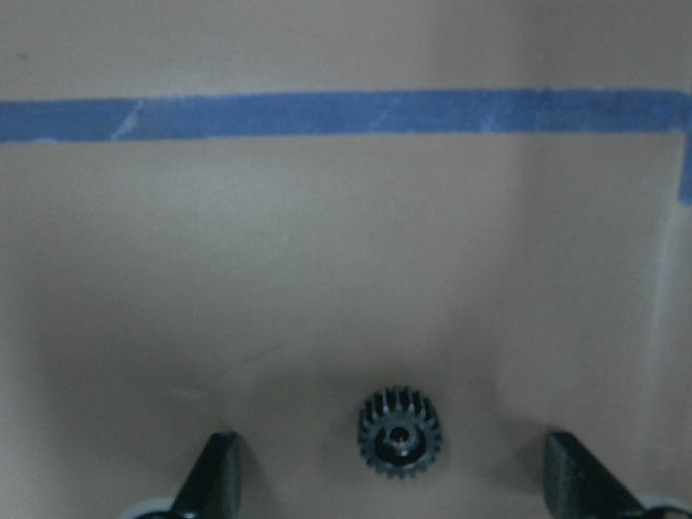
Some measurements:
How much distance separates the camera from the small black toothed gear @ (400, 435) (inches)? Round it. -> About 5 in
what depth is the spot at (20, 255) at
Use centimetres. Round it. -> About 13 cm
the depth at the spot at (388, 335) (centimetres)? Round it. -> About 13 cm
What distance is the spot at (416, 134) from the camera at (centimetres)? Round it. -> About 12 cm
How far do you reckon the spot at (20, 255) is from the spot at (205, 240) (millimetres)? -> About 50 mm
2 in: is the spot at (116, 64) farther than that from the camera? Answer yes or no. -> Yes
